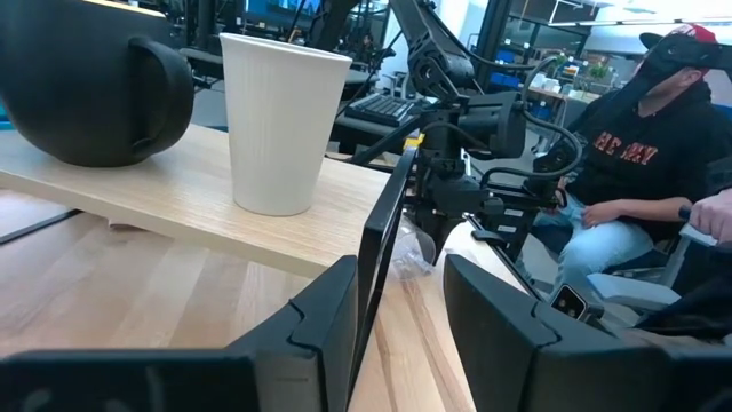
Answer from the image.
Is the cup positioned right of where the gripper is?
no

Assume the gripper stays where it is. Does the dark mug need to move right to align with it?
yes

